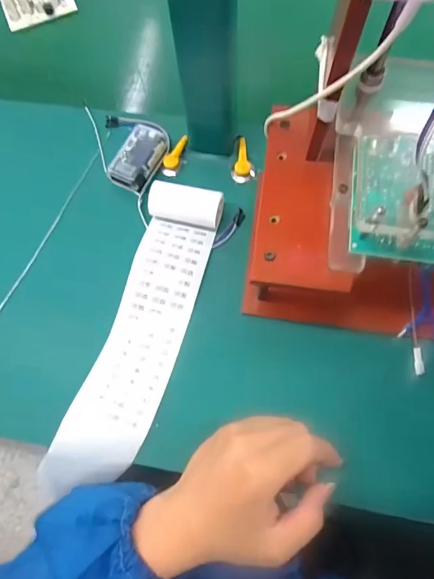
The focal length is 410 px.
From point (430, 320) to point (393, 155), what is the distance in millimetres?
146

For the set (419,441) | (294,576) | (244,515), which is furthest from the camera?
(294,576)

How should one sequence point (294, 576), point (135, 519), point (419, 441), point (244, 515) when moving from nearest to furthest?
point (244, 515)
point (135, 519)
point (419, 441)
point (294, 576)

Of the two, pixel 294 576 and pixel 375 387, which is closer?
pixel 375 387

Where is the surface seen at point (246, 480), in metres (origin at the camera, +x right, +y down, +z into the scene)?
(0.019, 0.122, 0.261)

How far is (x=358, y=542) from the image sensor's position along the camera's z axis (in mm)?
413

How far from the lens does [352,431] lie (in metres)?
0.353

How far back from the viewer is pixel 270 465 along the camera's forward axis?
26.4 centimetres

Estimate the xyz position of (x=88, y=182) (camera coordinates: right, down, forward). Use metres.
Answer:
(-0.140, -0.116, 0.442)

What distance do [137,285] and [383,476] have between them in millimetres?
267

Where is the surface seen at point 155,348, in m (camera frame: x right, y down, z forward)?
(-0.055, 0.053, 0.365)

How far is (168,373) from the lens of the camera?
14.05 inches

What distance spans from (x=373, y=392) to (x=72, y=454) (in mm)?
257

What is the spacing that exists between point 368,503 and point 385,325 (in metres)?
0.148

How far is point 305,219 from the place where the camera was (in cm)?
29.7

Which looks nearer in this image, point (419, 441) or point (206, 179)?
point (419, 441)

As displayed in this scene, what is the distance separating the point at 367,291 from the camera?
356mm

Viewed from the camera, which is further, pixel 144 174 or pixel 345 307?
pixel 144 174

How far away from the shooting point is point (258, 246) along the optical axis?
0.292 metres

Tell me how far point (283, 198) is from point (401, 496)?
25.9cm

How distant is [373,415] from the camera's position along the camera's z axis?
0.352 meters

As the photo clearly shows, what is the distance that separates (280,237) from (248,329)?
0.355 ft

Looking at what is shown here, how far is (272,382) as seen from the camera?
0.368 metres
